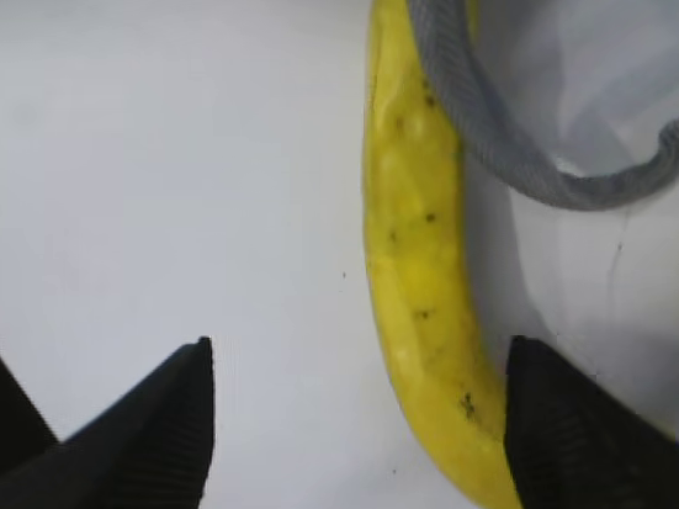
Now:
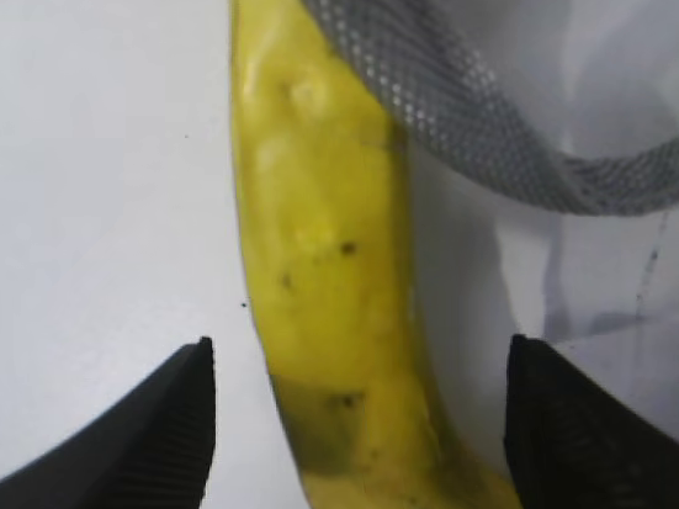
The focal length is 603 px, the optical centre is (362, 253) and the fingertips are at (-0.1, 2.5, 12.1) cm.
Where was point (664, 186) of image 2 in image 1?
[621, 191]
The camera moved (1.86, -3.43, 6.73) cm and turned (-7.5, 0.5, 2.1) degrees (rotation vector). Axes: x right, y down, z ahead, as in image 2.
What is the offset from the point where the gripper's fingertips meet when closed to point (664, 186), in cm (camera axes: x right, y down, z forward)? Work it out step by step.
Match in image 1: (621, 191)
Lens distortion: small
With the camera's turn undone = (621, 191) rotated by (7.5, -0.5, -2.1) degrees = (617, 100)
Disparity in y = 100 - 186 = -86 px
Pixels from centre = 100 - 253 = -153 px
Depth = (focal length · move down - pixels from centre · move ahead) / disparity = (603 · (-3.43) - (-153) · 6.73) / (-86) = (-2068.29 - (-1029.69)) / (-86) = -1038.6 / (-86) = 12.1 cm
Right of the camera = (x - centre x) · depth / focal length = (664 - 362) · 12.1 / 603 = 6.1 cm
Down from the camera = (y - centre y) · depth / focal length = (186 - 253) · 12.1 / 603 = -1.3 cm
Offset = (right, down, depth) - fingertips = (6.1, -1.3, 12.1) - (-0.1, 2.5, 12.1) = (6.2, -3.8, 0.0) cm
Between the fingers? no
